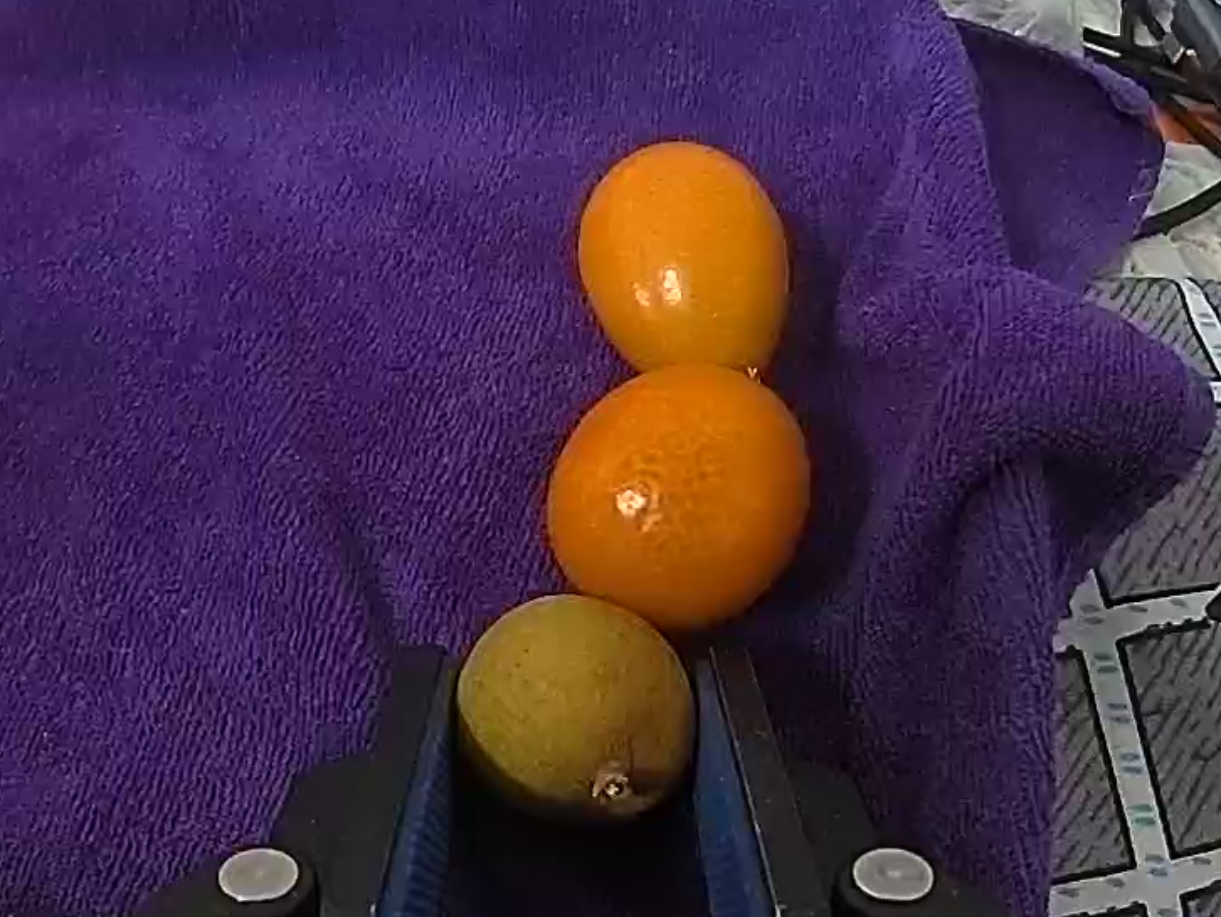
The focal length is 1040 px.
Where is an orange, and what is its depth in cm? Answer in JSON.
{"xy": [681, 480], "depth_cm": 11.9}
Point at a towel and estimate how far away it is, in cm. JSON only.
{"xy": [148, 359], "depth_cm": 16.3}
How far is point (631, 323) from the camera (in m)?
0.146
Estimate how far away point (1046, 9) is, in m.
0.228
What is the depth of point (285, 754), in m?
0.122
